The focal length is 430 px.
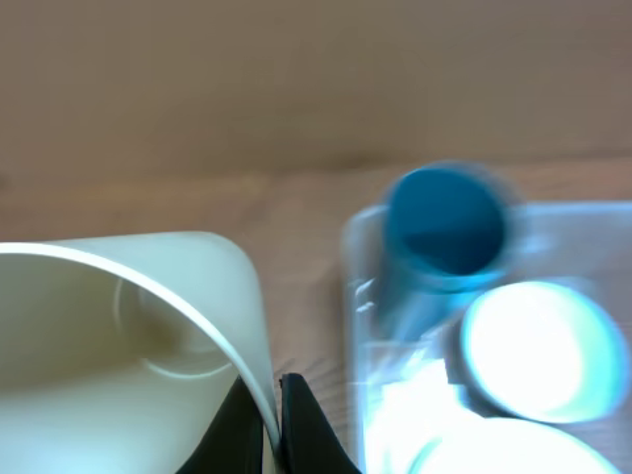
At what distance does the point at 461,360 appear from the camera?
463mm

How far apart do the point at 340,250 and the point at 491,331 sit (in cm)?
19.4

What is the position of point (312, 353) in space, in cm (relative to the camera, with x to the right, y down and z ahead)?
(-0.5, 12.9, 47.5)

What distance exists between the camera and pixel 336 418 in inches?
17.34

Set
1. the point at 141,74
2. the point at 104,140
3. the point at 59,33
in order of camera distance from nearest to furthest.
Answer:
the point at 59,33
the point at 141,74
the point at 104,140

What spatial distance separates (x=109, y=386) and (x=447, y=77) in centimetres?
43.6

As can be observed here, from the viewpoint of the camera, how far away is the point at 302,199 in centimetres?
57.8

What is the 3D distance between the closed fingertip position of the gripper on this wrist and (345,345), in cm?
39.5

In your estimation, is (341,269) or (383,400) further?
(341,269)

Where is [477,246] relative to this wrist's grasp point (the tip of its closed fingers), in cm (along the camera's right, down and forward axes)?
(12.9, -2.7, 23.4)

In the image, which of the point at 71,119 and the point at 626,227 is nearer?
the point at 626,227

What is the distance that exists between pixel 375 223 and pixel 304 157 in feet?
0.655

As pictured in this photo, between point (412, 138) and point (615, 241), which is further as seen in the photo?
point (412, 138)

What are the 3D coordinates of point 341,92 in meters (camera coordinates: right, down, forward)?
(0.027, -0.158, 0.474)

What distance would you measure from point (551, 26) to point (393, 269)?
0.293m

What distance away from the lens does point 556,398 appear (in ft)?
1.275

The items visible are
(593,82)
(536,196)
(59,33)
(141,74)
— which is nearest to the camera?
(59,33)

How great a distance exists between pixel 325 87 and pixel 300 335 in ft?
0.902

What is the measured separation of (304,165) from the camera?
580 mm

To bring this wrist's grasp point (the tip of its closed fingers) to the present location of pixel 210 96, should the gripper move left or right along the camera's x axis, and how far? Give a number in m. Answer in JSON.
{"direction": "left", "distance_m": 0.109}

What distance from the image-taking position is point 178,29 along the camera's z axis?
395mm

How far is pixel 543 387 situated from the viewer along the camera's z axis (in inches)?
15.54

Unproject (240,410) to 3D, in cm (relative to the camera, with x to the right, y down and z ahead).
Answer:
(-1.3, 3.0, 7.3)

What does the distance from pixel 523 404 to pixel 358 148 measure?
33.4cm

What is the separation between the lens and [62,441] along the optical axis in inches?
5.00

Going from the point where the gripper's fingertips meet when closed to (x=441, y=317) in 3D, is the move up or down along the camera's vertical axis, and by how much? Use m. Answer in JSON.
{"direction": "down", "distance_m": 0.034}

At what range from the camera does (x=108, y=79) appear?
0.441 m
